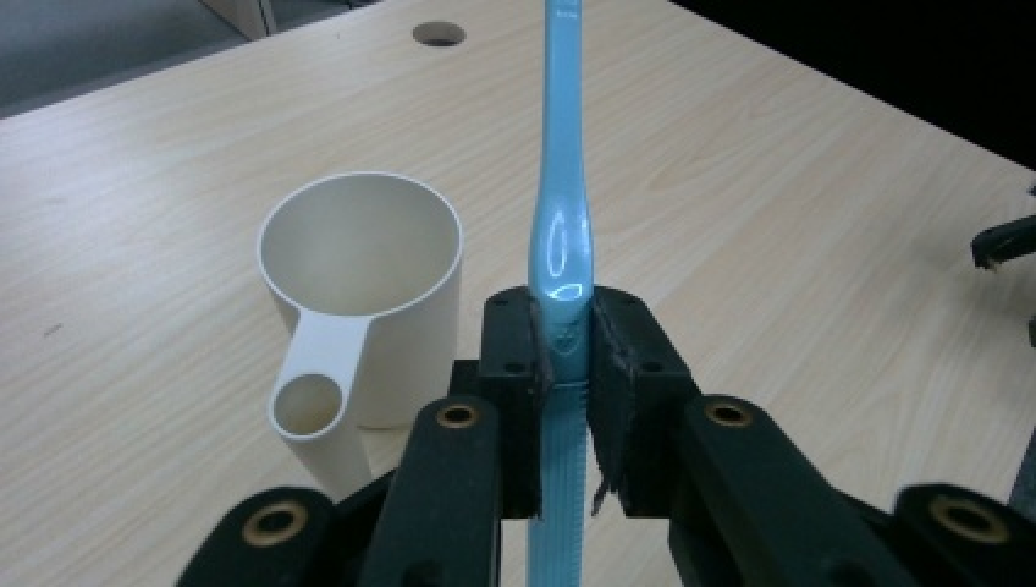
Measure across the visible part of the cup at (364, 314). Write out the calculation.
True size ~ 11.3 cm
Opposite edges: (355, 175), (373, 428)
Size in the image = sqrt((373 - 355)**2 + (428 - 175)**2) = 254 px
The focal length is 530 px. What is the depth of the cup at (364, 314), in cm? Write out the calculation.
Depth = focal length * true size / size in the image = 530 * 11.3 / 254 = 23.6 cm
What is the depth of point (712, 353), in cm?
29.6
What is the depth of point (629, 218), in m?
0.355
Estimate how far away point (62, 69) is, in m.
1.355
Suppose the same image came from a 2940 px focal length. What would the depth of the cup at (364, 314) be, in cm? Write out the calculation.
Depth = focal length * true size / size in the image = 2940 * 11.3 / 254 = 130.8 cm
